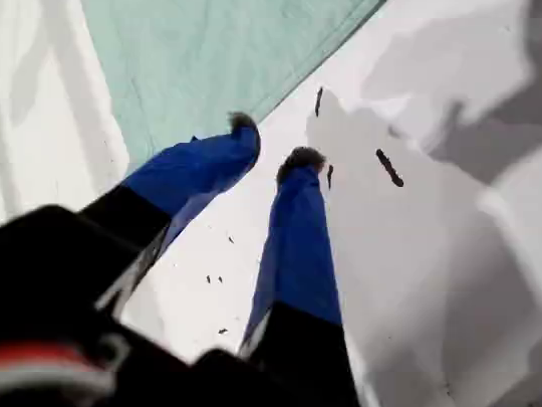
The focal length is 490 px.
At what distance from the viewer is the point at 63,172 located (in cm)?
33.9

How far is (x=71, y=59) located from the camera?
31.4cm

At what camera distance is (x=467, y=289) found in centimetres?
17.1

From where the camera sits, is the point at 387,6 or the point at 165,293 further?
the point at 165,293

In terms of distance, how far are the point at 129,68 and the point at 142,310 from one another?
141mm

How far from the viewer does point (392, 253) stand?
0.615ft

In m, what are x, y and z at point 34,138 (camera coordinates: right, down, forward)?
(-0.173, -0.048, 0.365)

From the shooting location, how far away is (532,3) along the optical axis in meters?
0.147

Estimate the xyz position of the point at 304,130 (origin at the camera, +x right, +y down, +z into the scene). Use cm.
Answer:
(1.4, -3.1, 20.5)

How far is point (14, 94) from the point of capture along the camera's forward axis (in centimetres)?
37.6

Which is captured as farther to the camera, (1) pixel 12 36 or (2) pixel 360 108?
(1) pixel 12 36

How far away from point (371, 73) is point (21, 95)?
290 millimetres

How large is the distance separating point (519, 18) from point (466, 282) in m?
0.087

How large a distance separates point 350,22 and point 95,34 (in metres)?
0.174

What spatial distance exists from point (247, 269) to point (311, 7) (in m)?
0.121

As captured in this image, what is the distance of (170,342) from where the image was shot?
0.929ft

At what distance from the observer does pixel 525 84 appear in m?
0.151

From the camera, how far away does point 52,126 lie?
34.3 cm

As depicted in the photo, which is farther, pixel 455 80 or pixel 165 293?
pixel 165 293

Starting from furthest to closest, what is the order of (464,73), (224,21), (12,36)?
1. (12,36)
2. (224,21)
3. (464,73)

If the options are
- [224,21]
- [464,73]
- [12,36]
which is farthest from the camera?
[12,36]

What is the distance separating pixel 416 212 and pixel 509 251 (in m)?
0.033

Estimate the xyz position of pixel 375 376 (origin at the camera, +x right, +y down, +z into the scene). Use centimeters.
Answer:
(4.2, 7.0, 20.0)
